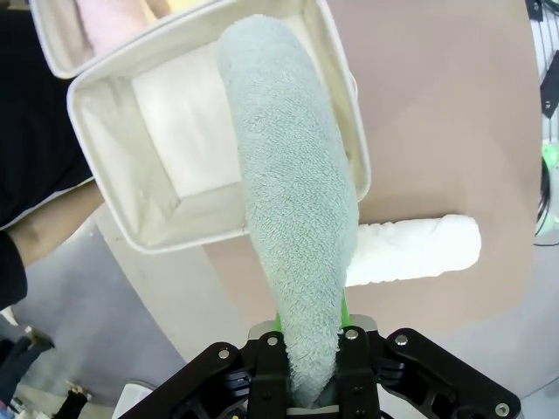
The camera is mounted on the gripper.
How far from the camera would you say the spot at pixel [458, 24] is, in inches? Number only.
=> 13.7
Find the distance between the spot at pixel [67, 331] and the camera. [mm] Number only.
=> 1715
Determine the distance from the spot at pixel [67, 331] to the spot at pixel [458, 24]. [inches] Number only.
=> 93.8
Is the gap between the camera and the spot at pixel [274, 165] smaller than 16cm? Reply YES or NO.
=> YES
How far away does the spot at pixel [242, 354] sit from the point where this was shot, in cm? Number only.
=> 10.4
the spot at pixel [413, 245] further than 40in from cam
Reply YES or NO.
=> NO
